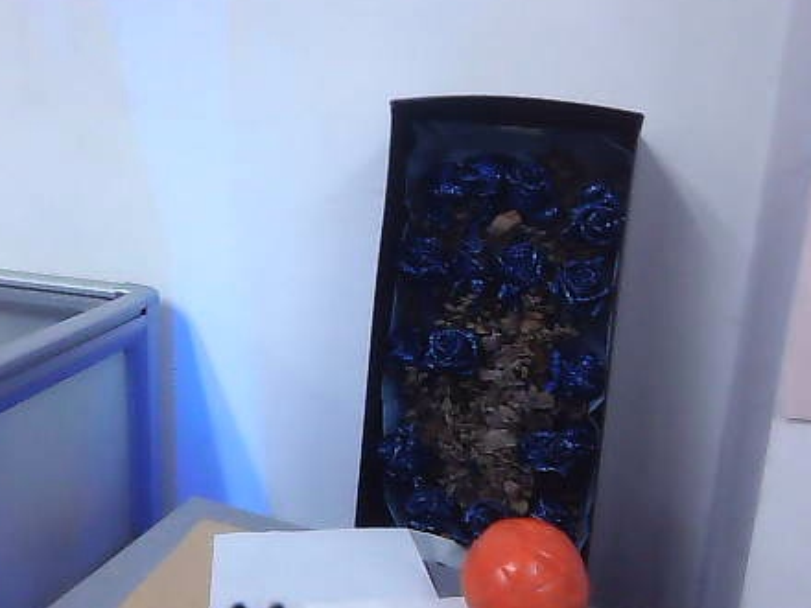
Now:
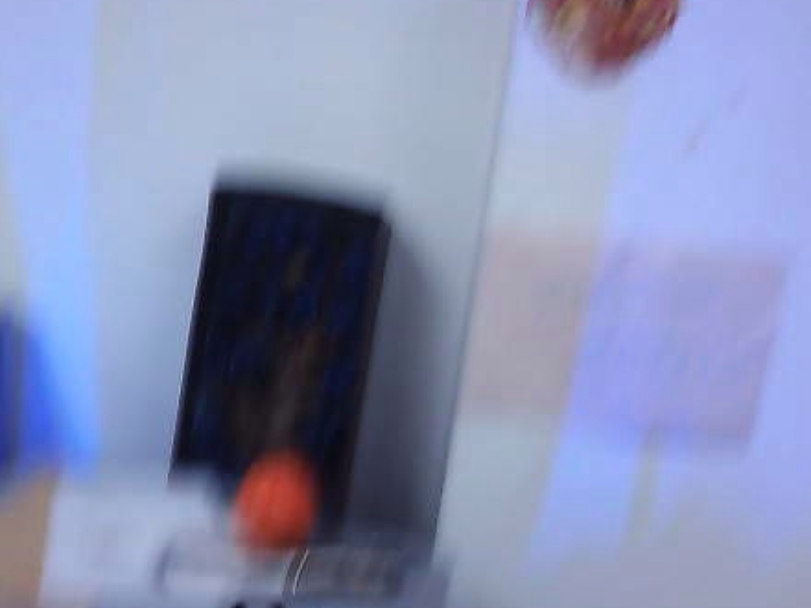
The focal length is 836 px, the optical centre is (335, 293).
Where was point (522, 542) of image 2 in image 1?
out of view
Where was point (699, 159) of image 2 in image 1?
out of view
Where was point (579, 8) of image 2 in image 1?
out of view
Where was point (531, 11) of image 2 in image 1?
out of view
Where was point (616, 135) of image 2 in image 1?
out of view
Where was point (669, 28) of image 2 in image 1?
out of view
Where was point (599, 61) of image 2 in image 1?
out of view
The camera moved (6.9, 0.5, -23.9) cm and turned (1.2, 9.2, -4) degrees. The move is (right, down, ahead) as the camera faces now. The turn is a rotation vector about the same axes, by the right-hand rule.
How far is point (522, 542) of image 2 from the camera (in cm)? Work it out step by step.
In image 1: out of view, so can't triangulate
Depth by eye ≈ 92.4 cm
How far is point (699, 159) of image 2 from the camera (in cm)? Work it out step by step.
In image 1: out of view, so can't triangulate
Depth by eye ≈ 80.8 cm
